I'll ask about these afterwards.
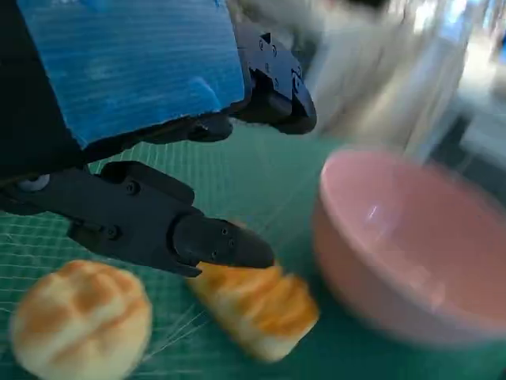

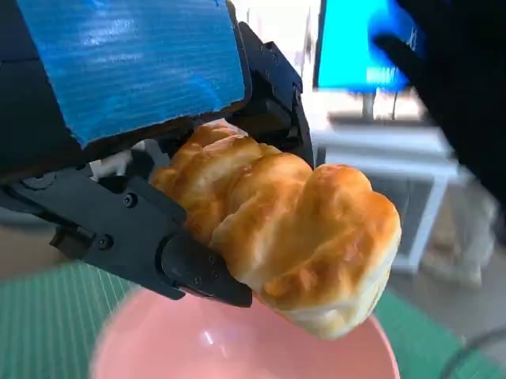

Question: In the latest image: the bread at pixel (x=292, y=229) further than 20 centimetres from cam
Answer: no

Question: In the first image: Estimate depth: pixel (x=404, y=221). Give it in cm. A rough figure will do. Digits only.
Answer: 34

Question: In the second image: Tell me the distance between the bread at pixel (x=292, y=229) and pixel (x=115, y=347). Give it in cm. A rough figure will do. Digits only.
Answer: 16

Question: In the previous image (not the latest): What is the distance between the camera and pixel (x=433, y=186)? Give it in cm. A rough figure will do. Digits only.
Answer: 33

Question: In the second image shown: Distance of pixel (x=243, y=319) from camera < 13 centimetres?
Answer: no

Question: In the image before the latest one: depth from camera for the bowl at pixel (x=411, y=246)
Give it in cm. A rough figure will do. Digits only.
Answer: 34

